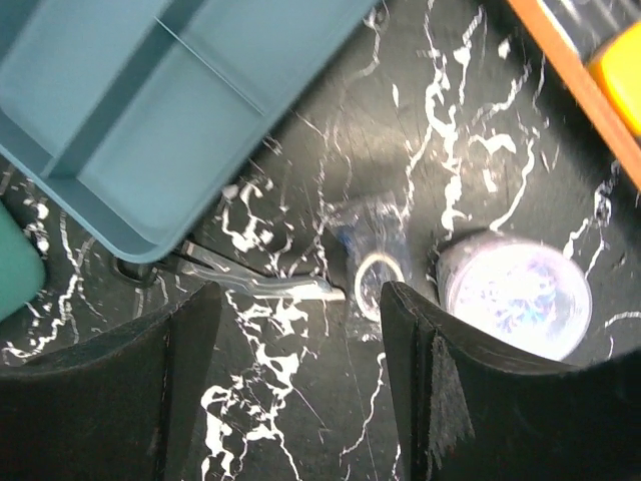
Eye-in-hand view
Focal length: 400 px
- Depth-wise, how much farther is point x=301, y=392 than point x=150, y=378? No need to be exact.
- Point x=301, y=392 is 0.16 m farther back.
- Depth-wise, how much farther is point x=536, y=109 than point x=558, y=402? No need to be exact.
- Point x=536, y=109 is 0.16 m farther back.
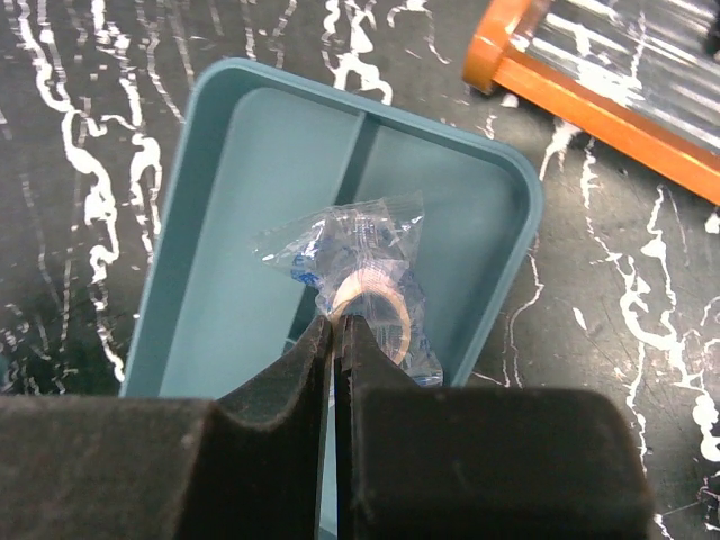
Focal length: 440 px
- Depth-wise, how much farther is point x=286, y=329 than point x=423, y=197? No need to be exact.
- Point x=286, y=329 is 0.03 m farther back.
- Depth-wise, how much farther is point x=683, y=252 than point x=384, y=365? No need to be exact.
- Point x=683, y=252 is 0.07 m farther back.
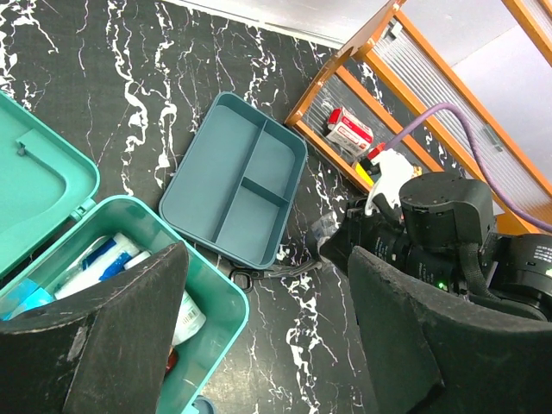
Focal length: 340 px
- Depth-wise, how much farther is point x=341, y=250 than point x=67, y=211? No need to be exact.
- Point x=341, y=250 is 0.18 m farther back.
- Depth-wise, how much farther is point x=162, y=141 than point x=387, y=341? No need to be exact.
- Point x=162, y=141 is 0.33 m farther back.
